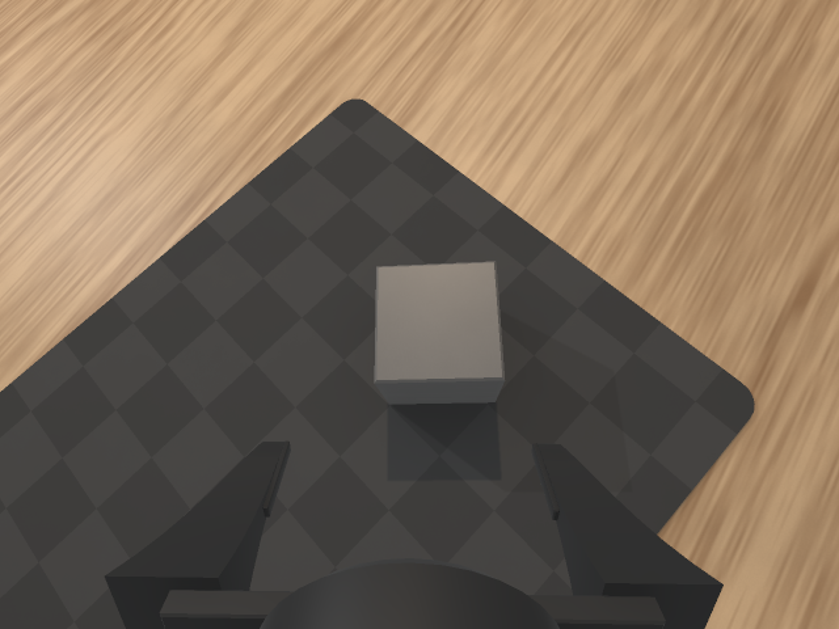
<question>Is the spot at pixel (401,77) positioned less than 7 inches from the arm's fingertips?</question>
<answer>No</answer>
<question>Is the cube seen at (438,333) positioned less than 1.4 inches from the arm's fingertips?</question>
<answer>No</answer>
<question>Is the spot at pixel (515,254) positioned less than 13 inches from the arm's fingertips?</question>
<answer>Yes</answer>
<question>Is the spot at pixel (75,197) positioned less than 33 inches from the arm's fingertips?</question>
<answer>Yes</answer>
